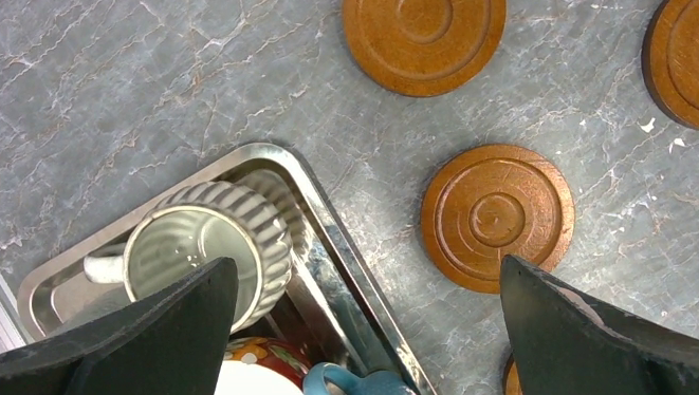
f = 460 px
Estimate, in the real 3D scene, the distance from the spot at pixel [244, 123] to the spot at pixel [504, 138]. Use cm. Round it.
19 centimetres
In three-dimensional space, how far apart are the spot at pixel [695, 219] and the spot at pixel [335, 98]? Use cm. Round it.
28 centimetres
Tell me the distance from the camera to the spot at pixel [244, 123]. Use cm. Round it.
34 centimetres
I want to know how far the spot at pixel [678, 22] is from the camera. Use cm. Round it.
29 centimetres
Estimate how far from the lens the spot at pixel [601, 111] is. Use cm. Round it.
31 centimetres
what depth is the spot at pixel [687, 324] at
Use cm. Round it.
33 centimetres
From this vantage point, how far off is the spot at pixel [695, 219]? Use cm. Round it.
32 centimetres
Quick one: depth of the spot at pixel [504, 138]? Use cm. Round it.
32 centimetres
